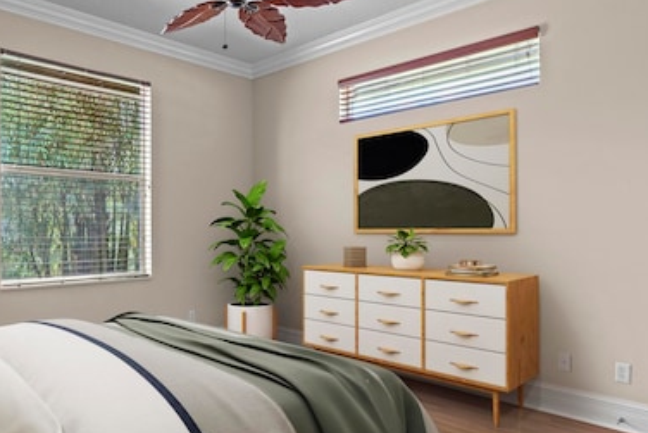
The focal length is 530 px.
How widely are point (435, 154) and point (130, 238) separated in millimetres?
2473

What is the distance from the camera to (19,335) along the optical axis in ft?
6.38

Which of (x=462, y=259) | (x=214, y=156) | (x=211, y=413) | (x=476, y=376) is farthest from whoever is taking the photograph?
(x=214, y=156)

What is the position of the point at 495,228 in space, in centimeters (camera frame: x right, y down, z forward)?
(110, 8, 349)

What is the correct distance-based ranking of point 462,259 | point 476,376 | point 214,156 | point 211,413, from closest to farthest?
point 211,413
point 476,376
point 462,259
point 214,156

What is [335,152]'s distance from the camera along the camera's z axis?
14.6 ft

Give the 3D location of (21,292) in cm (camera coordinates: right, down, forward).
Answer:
(-211, 53, 351)

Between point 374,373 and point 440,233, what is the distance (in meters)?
1.97

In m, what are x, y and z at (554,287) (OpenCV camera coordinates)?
(1.37, 0.43, 3.26)

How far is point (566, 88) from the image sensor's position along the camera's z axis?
128 inches

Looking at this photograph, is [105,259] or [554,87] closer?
[554,87]

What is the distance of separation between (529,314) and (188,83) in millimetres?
3307

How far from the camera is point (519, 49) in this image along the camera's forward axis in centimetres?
344

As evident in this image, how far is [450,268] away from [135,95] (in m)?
2.83

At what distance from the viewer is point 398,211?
3968 millimetres

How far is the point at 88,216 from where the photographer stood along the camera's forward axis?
3.94 m

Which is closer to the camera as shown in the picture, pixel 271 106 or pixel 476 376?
pixel 476 376

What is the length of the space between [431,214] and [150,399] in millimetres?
2725

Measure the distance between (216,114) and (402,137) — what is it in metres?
1.82

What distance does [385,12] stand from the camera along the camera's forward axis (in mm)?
3973

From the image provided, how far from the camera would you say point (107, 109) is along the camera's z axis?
4056 millimetres

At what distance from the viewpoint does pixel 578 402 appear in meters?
3.12

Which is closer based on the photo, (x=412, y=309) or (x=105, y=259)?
(x=412, y=309)
